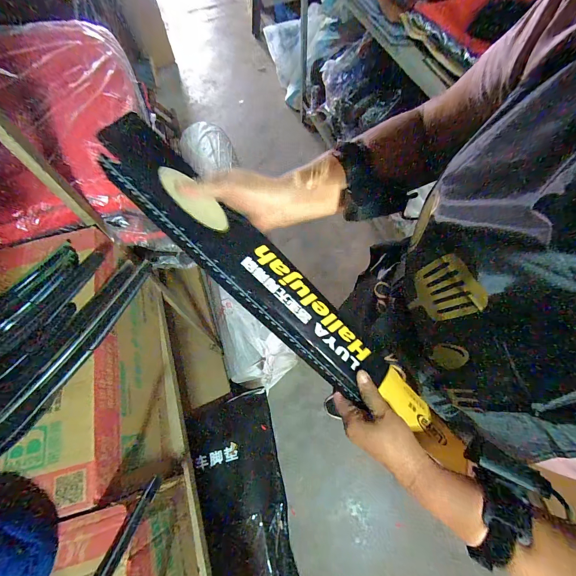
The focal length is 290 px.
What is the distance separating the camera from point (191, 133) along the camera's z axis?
1442 millimetres

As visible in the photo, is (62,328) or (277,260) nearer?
(277,260)

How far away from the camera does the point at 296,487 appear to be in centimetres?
100.5

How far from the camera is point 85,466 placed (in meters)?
0.321

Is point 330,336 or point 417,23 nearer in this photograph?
point 330,336

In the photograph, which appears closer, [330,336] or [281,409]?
[330,336]

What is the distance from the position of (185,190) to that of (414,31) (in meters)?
1.014

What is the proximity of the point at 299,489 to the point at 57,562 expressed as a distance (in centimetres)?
89.8

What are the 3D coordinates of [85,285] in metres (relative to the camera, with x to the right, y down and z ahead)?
(-0.296, -0.003, 0.418)

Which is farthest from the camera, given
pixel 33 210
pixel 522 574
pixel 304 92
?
pixel 304 92

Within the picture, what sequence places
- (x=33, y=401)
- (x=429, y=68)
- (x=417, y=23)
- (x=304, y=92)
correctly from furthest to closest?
(x=304, y=92) > (x=429, y=68) > (x=417, y=23) > (x=33, y=401)

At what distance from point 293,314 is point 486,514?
0.263 meters

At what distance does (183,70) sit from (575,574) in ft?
9.087

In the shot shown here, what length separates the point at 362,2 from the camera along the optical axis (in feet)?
3.517

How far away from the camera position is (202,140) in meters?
1.452

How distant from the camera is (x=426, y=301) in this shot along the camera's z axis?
0.254 meters

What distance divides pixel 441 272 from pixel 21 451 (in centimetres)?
48.9

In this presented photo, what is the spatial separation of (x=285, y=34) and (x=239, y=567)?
96.63 inches

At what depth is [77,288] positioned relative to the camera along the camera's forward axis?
0.415 meters

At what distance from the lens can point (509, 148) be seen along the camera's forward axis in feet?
0.681

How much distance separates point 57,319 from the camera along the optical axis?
15.60 inches

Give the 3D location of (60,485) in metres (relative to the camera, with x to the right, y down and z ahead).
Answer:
(-0.254, 0.222, 0.309)

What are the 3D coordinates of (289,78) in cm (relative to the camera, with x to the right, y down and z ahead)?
(0.9, -136.6, 195.5)
